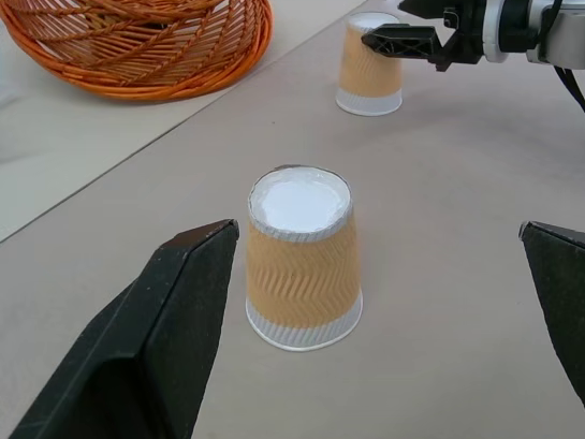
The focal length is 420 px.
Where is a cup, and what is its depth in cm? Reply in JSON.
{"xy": [304, 303], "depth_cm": 20.9}
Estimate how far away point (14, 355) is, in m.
0.22
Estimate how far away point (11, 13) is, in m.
0.40
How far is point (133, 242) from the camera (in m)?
0.28
